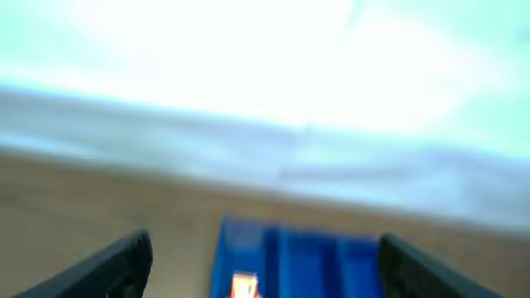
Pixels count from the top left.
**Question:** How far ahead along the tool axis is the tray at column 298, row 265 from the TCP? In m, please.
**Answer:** 0.270 m from the fingertips.

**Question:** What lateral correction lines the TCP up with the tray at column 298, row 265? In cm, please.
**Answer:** Roughly 6.2 cm to the right for the tray at column 298, row 265.

